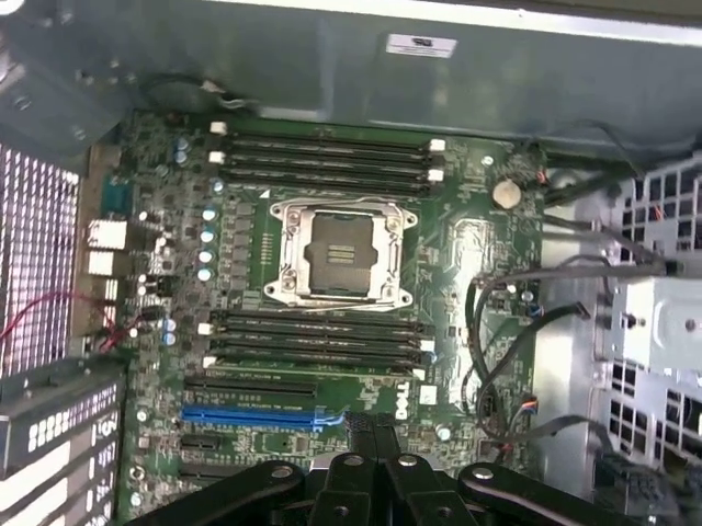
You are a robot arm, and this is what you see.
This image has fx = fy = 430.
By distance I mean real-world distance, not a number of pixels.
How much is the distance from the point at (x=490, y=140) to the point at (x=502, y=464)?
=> About 230 millimetres.
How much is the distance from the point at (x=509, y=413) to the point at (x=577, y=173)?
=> About 188 millimetres.
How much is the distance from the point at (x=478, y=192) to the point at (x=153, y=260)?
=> About 235 millimetres.
